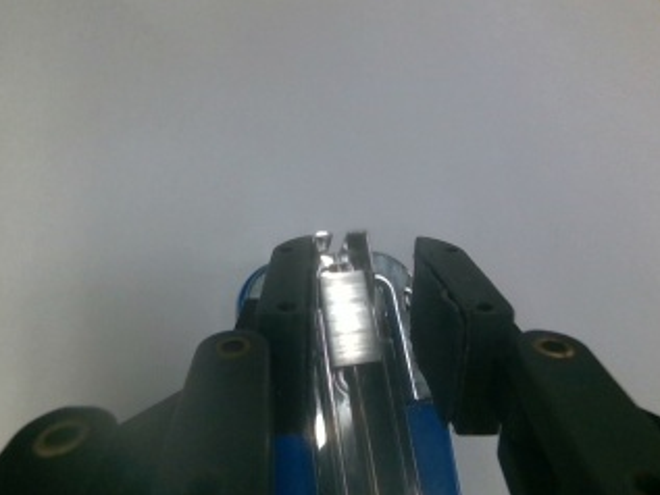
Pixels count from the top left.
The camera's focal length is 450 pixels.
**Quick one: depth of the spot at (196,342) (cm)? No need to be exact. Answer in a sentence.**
From the lens, the spot at (196,342) is about 14 cm away.

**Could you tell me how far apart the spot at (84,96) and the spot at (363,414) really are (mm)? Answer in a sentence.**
The 3D distance between the spot at (84,96) and the spot at (363,414) comes to 164 mm.

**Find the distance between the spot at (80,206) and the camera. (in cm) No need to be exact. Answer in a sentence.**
Relative to the camera, the spot at (80,206) sits at a depth of 16 cm.

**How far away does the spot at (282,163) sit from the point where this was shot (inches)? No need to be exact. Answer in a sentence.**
Looking through the camera, the spot at (282,163) is about 7 in away.

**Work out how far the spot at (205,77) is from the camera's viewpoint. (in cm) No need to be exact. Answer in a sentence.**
The range from the camera to the spot at (205,77) is 19 cm.

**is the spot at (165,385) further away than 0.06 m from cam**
Yes.

